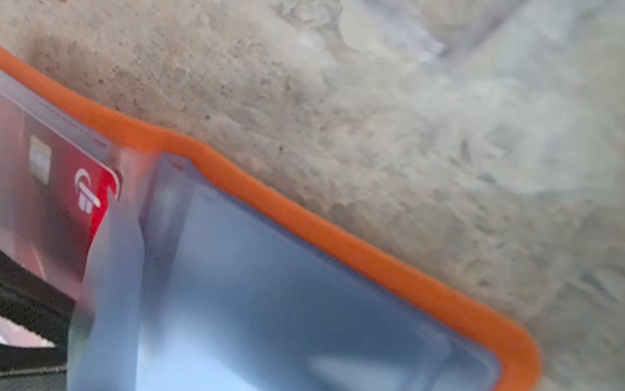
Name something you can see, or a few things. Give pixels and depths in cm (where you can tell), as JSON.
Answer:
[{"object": "red card", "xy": [96, 187], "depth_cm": 11.8}, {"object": "clear sleeve leaf", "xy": [107, 309]}, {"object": "card holder", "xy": [311, 226], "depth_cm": 10.0}]

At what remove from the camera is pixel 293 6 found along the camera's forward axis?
0.292 ft

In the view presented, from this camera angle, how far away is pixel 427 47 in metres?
0.08

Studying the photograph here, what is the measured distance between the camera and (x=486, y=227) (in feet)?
0.30

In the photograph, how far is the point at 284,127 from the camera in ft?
0.32

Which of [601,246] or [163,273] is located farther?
[163,273]

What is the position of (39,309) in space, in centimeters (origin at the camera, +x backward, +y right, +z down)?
(-10.8, -7.0, 2.9)

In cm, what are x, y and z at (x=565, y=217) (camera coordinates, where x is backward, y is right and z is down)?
(-8.6, 3.5, 0.3)

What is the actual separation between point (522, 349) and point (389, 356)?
0.02 meters

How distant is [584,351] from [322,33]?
0.06 m

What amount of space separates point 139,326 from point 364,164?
69mm

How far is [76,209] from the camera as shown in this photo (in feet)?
0.41

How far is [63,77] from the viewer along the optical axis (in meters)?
0.12

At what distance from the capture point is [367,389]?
0.11 metres

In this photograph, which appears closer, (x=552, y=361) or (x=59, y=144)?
(x=552, y=361)

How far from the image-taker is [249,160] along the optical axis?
10.2 cm

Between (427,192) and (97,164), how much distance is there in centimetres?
8.0

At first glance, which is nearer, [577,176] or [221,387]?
[577,176]
